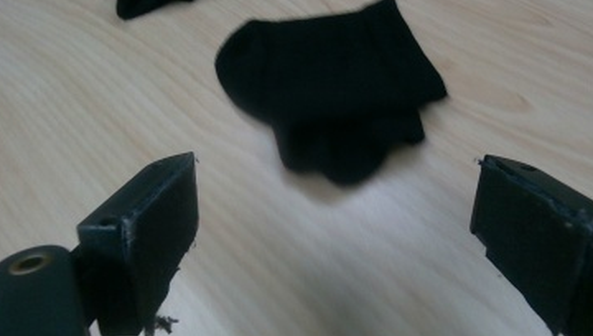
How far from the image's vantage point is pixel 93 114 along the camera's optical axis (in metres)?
0.20

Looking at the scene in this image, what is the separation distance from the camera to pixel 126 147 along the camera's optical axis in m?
0.18

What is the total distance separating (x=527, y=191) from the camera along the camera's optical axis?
75mm

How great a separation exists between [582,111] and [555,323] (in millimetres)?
144

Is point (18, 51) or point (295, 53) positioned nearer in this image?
point (295, 53)

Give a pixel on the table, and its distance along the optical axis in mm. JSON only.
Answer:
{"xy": [51, 109], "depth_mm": 203}

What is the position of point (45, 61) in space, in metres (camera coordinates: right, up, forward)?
(-0.160, 0.068, 0.225)

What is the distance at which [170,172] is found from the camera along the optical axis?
84 millimetres

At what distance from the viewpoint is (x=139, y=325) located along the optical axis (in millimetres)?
70

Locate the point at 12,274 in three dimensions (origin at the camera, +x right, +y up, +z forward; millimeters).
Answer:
(-46, -17, 59)

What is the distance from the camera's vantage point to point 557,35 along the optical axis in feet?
0.64

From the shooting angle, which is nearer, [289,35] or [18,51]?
[289,35]

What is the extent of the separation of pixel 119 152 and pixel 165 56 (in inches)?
2.70

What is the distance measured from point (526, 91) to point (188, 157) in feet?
0.56

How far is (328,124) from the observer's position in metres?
0.16

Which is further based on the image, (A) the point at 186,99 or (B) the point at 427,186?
(A) the point at 186,99

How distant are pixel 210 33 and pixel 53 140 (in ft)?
0.35

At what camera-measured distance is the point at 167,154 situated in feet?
0.59
